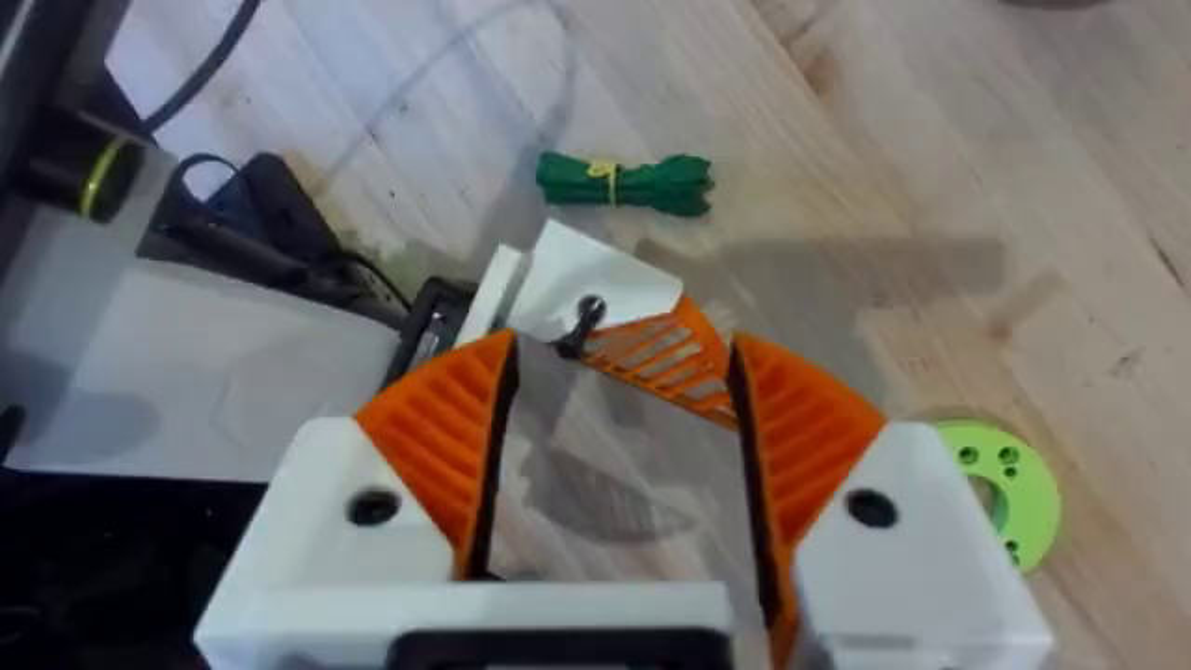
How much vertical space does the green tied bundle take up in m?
0.021 metres.
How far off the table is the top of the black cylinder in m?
0.292 metres.
